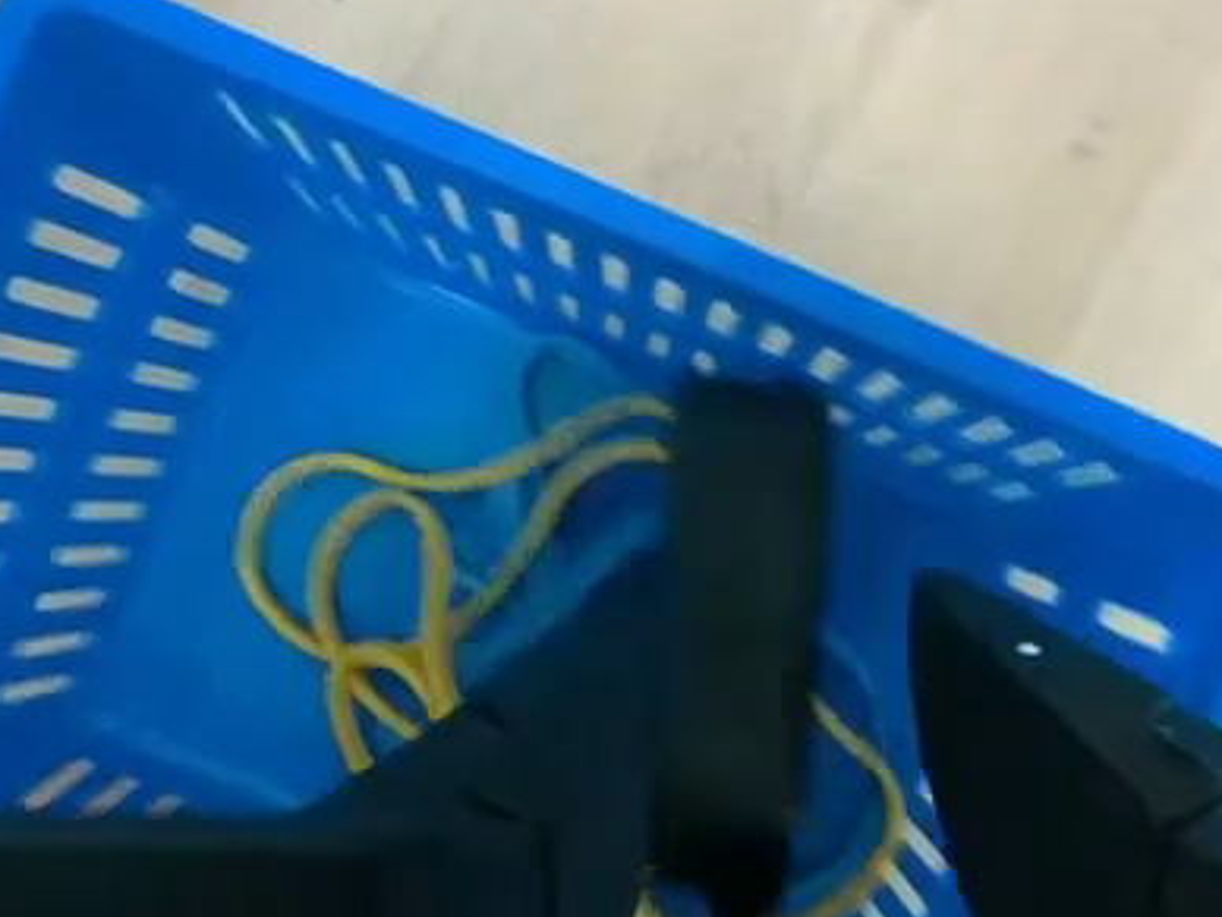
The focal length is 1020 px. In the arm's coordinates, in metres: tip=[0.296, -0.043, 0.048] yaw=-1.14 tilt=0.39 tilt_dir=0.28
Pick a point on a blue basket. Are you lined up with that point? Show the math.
Blue basket: pixel (234, 269)
Spot straight below the gripper: (762, 598)
Gap right in the image ≈ -0.076 m
Gap up in the image ≈ 0.047 m
Image right, in the arm's axes = (cos(yaw), sin(yaw)) = (cos(-1.14), sin(-1.14)) = (0.418, -0.909)
Image up, in the arm's axes = (-sin(yaw), cos(yaw)) = (0.909, 0.418)
Move = gap right × image right + gap up × image up = -0.076 × (0.418, -0.909) + 0.047 × (0.909, 0.418) = (0.011, 0.089) m
Goal = tip + move = (0.296, -0.043) + (0.011, 0.089) = (0.307, 0.046) m
Distance to move = √(0.011² + 0.089²) = 0.090 m
Lined up (within 0.02 m)? 0.090 ≥ 0.02, so no
